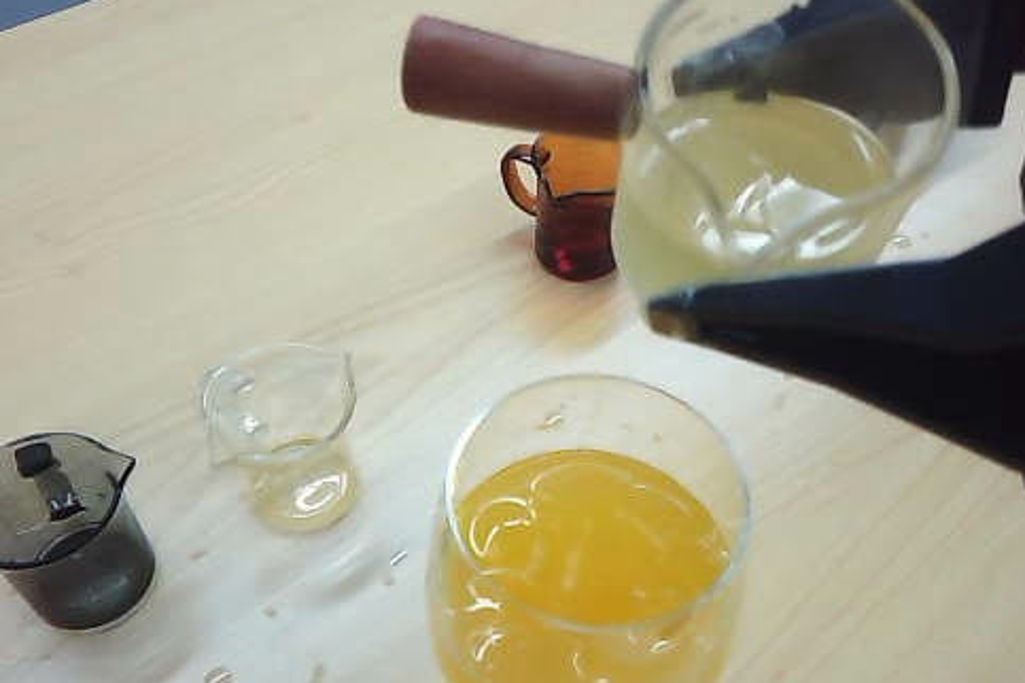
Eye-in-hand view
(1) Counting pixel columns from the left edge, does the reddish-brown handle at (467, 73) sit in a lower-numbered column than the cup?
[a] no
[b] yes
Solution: a
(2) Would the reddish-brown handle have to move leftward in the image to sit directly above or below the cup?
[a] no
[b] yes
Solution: b
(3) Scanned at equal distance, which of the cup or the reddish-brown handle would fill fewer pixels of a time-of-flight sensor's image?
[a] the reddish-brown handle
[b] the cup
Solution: a
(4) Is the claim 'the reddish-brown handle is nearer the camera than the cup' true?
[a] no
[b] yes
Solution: b
